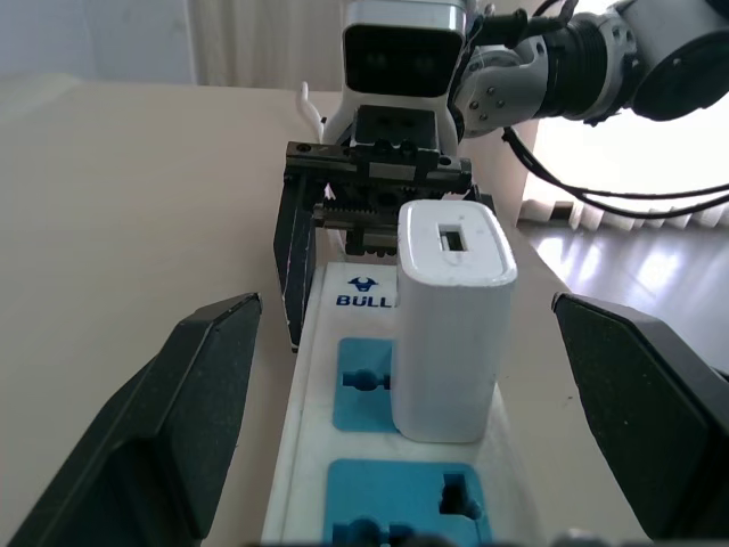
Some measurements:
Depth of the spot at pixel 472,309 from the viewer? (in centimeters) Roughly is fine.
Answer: About 9 cm.
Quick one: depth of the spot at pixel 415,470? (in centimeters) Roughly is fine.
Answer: Estimated at 10 cm.
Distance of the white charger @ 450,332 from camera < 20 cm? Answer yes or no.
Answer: yes
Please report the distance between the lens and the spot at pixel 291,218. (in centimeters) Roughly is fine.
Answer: It's roughly 18 cm from the lens.
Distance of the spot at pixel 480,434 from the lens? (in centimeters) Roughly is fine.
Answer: Maybe 11 cm.
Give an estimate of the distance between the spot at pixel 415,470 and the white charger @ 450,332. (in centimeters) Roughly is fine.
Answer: They're about 3 cm apart.
